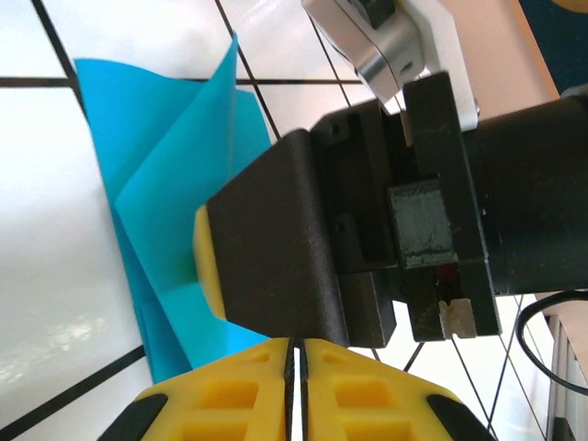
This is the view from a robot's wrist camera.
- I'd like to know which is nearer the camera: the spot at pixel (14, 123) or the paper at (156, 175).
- The spot at pixel (14, 123).
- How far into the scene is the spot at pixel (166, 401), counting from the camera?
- 6.3 cm.
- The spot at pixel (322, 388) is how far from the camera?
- 6.6 cm.
